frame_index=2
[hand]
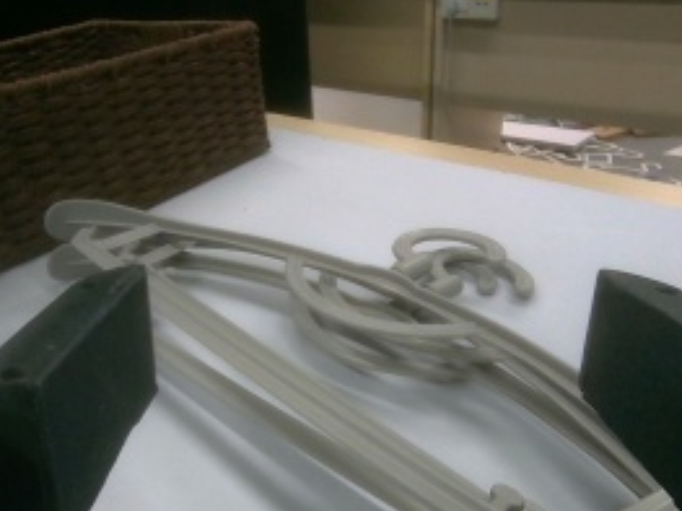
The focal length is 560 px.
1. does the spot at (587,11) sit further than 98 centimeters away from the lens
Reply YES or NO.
YES.
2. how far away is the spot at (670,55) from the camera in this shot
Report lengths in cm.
147.0 centimeters.
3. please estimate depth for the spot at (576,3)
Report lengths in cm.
153.4 centimeters.
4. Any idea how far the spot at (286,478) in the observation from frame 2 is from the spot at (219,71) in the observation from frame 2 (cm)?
37.6 centimeters.
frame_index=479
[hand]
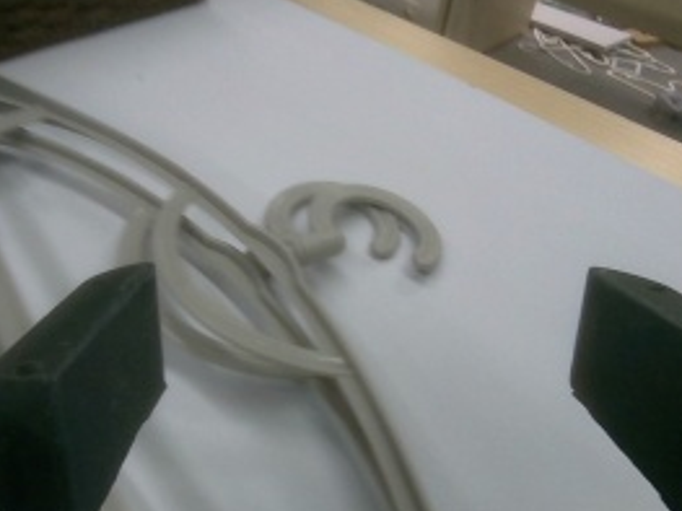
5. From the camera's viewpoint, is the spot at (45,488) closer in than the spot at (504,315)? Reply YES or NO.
YES.
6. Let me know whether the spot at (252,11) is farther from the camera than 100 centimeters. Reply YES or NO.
NO.
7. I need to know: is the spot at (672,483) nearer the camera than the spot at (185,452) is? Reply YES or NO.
YES.
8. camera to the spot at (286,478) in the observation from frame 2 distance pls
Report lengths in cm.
23.2 centimeters.
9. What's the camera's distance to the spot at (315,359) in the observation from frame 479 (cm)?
19.2 centimeters.
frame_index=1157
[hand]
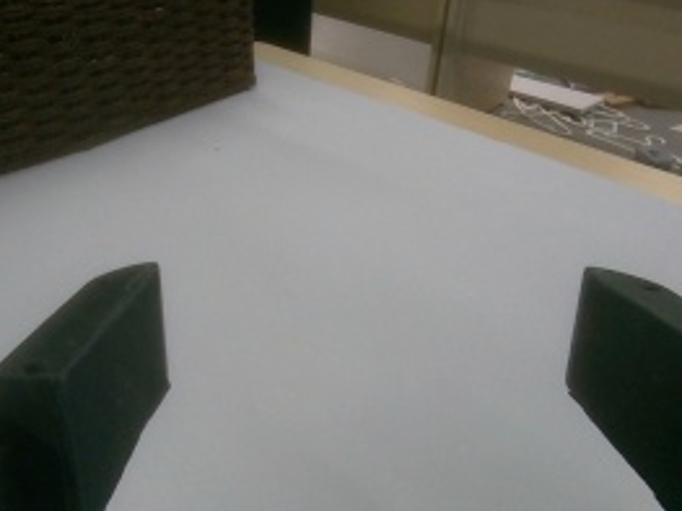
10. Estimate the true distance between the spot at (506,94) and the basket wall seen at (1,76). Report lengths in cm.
225.5 centimeters.
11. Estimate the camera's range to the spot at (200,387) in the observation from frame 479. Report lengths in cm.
20.6 centimeters.
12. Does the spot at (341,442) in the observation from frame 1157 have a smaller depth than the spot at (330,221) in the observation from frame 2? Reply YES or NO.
YES.
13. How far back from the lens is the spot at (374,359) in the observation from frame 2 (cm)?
27.6 centimeters.
